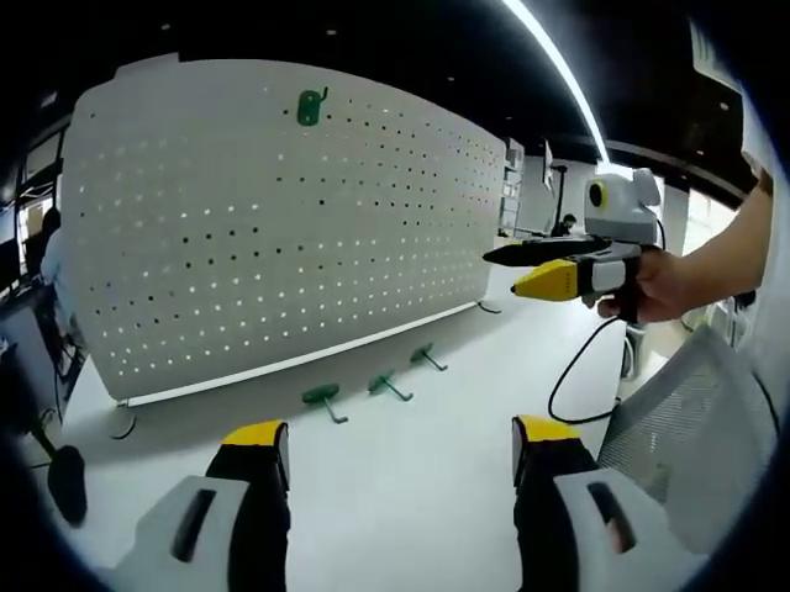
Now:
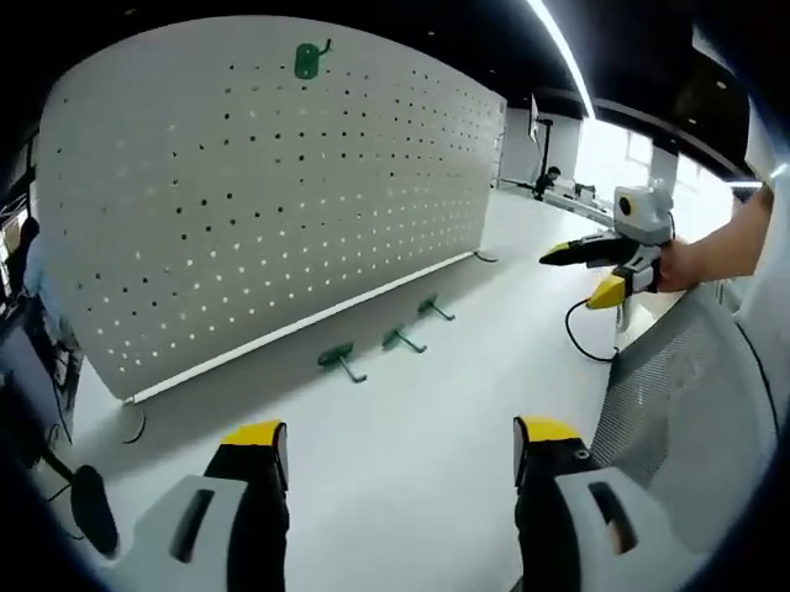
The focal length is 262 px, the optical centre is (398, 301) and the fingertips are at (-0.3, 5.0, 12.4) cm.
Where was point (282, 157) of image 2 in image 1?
[284, 199]
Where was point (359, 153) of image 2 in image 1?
[360, 200]
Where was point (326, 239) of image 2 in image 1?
[323, 282]
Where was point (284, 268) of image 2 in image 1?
[280, 306]
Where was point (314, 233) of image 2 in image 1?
[311, 275]
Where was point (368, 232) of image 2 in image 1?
[365, 278]
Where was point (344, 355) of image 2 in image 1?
[329, 396]
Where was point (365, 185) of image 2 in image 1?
[365, 232]
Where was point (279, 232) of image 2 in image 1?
[277, 272]
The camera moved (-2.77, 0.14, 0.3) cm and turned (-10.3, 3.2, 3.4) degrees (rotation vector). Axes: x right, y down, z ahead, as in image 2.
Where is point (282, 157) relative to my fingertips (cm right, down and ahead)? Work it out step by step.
In image 1: (284, 199)
Lens distortion: too large to triangulate
Estimated depth ≈ 20.9 cm
Right of the camera ≈ -11.4 cm
Down from the camera ≈ -14.1 cm
From the fingertips = (right, down, depth) - fingertips = (-11.4, -14.1, 20.9) - (-0.3, 5.0, 12.4) = (-11.1, -19.1, 8.5) cm
Between the fingers? no
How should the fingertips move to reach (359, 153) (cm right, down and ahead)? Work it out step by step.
In image 1: (360, 200)
Lens distortion: large, but it mostly cancels out here
Corrected for the turn = (360, 200) rotated by (10.3, -3.2, -3.4) degrees = (333, 143)
Shift in x = 333 - 359 = -26 px
Pixels from centre = 333 - 398 = -65 px
Depth = (focal length × move right - pixels from centre × move ahead) / shift = (262 × (-2.77) - (-65) × 0.3) / (-26) = (-725.74 - (-19.5)) / (-26) = -706.24 / (-26) = 27.2 cm
Right of the camera ≈ -4.6 cm
Down from the camera ≈ -17.5 cm
From the fingertips = (right, down, depth) - fingertips = (-4.6, -17.5, 27.2) - (-0.3, 5.0, 12.4) = (-4.3, -22.5, 14.8) cm
Between the fingers? no
